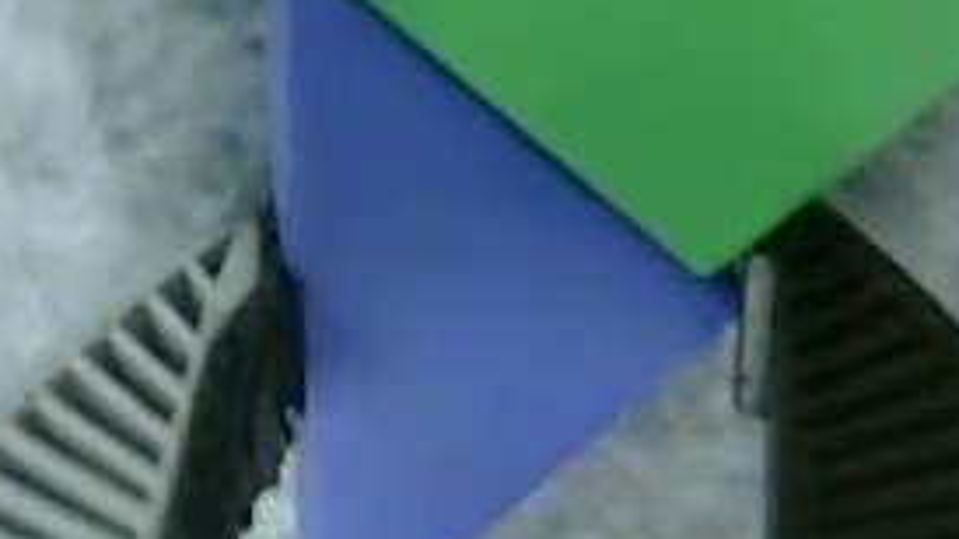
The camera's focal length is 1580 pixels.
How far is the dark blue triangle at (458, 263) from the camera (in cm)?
11.1
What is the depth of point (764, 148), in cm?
10.3
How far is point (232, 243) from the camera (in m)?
0.112
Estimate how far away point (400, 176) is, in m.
0.105
